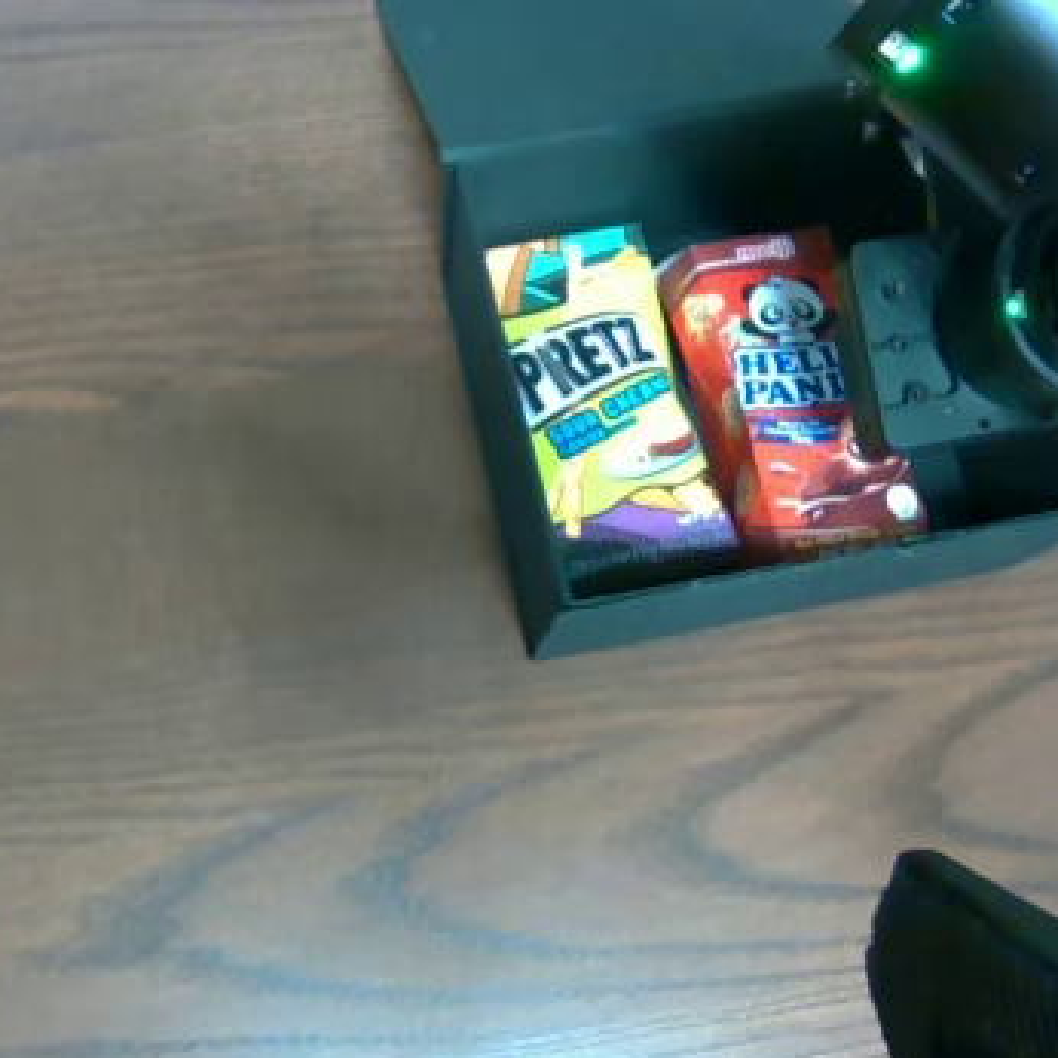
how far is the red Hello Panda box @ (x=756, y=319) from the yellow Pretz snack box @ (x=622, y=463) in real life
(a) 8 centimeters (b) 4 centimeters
(a)
